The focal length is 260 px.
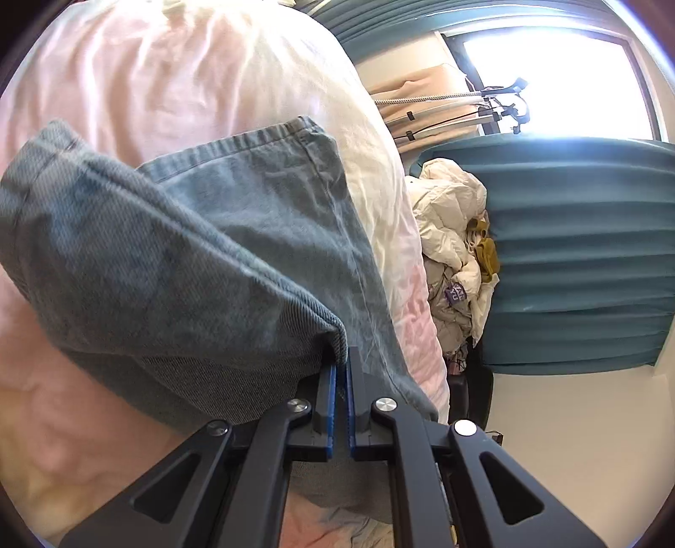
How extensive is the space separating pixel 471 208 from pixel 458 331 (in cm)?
57.9

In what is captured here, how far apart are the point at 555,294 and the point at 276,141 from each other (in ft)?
5.697

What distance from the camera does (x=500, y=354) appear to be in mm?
1667

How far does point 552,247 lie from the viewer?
107.2 centimetres

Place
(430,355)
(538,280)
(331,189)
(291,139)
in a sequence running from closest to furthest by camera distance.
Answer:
1. (291,139)
2. (331,189)
3. (430,355)
4. (538,280)

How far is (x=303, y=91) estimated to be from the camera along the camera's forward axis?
0.232 m

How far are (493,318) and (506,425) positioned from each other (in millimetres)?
786

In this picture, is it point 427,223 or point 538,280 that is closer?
point 427,223

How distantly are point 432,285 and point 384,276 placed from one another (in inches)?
26.93

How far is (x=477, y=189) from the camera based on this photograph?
3.456 ft

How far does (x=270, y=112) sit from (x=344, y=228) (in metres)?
0.146

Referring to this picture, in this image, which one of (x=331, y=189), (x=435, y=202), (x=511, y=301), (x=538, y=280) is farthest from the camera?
(x=511, y=301)

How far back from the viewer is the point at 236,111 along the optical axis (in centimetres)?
18.0

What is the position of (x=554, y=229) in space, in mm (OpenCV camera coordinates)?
(1188, -327, 1011)

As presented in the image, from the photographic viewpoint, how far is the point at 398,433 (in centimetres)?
6.3

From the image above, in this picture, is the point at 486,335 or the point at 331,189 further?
the point at 486,335

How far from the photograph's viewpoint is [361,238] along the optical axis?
0.947 ft

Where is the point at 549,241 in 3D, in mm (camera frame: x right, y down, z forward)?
(1185, -267, 1066)

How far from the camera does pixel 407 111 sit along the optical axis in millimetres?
1026

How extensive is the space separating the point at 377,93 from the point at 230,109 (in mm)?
1255

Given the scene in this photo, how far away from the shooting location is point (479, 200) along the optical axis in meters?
1.070

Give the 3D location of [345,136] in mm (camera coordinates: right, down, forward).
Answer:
(12, -196, 293)

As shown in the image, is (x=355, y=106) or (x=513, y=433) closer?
(x=355, y=106)
